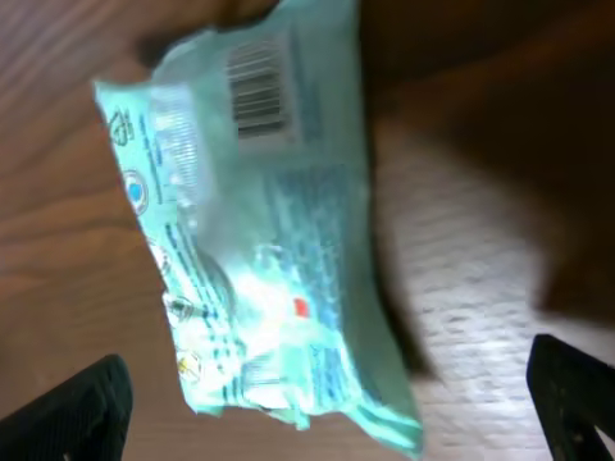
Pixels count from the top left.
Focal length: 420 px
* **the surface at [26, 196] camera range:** 196 millimeters
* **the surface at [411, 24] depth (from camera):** 100 millimeters
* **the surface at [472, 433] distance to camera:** 125 millimeters
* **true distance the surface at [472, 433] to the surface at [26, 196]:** 210 millimeters
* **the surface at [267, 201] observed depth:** 103 millimeters
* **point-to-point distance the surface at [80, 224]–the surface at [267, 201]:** 121 millimeters
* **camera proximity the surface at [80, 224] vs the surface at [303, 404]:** The surface at [303, 404]
